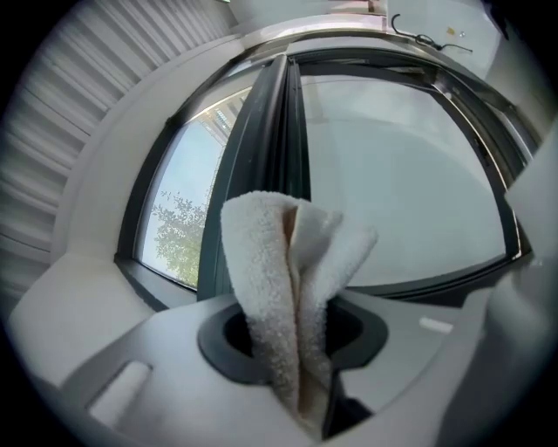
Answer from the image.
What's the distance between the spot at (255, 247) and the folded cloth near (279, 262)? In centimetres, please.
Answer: 1.6 cm
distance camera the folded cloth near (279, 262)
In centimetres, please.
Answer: 7.4 cm
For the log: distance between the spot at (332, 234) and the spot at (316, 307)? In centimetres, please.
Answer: 5.1 cm
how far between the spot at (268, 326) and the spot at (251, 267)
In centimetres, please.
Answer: 3.6 cm
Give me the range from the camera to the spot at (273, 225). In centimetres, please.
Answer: 7.9 cm
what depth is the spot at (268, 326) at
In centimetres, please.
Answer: 6.4 cm
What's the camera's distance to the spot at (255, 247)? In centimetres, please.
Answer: 7.3 cm
